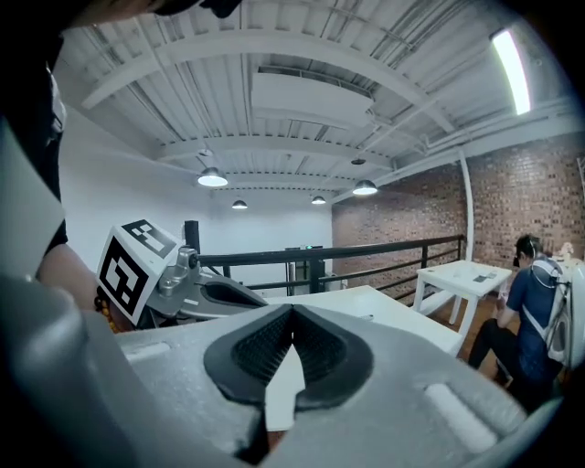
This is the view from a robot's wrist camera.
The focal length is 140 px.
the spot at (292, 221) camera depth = 20 ft
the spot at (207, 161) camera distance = 10 ft
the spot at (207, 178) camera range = 6 ft
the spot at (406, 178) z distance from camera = 9 ft
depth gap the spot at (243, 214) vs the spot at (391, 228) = 7 ft
